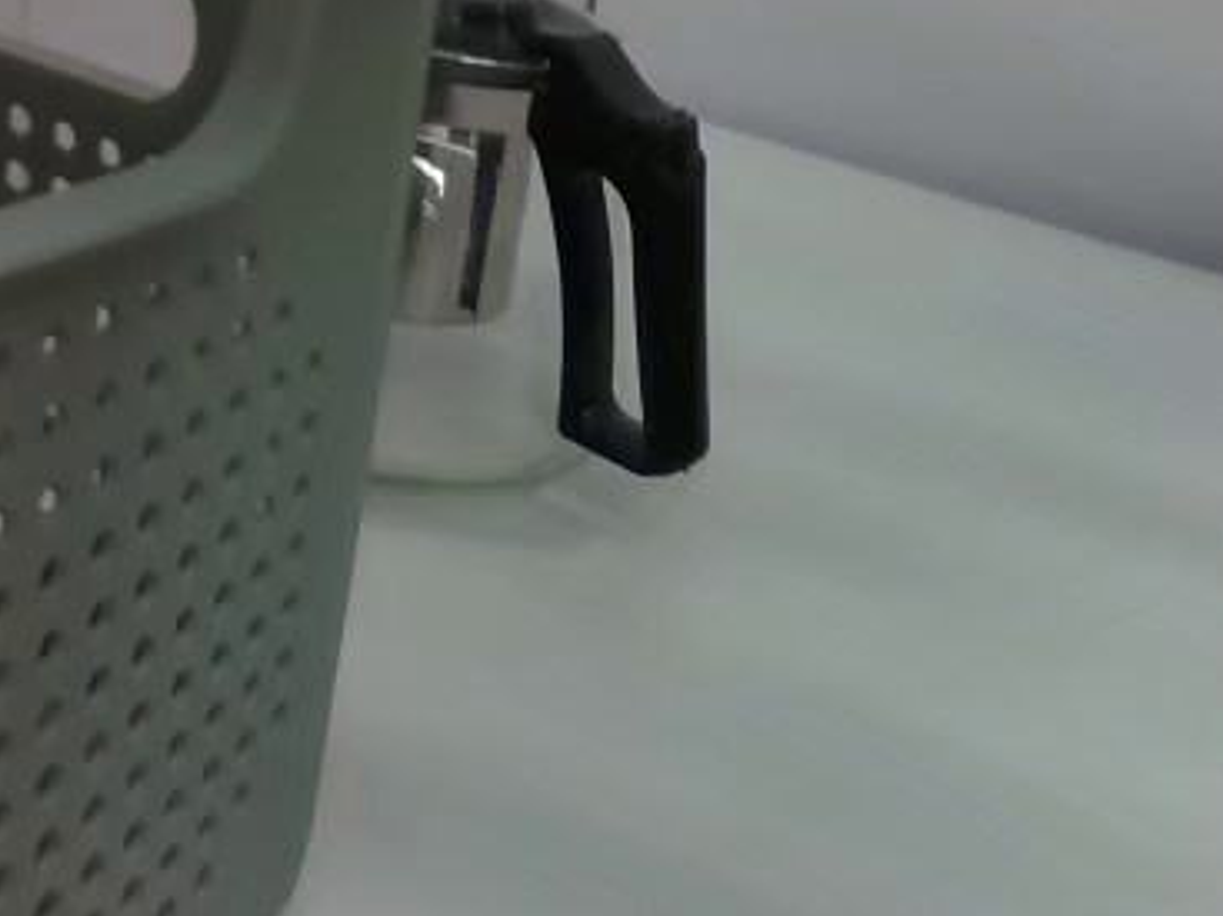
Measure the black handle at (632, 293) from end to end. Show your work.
True size ~ 10.7 cm
Edge pixels: (606, 35), (651, 473)
Size in pixels = sqrt((651 - 606)**2 + (473 - 35)**2) = 440 px
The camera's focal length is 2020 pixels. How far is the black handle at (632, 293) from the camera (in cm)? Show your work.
Depth = focal length * true size / size in pixels = 2020 * 10.7 / 440 = 49.1 cm
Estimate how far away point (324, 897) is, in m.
0.381
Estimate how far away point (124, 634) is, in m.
0.272
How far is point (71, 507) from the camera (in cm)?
24.9
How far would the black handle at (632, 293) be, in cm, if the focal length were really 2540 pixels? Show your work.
Depth = focal length * true size / size in pixels = 2540 * 10.7 / 440 = 61.8 cm
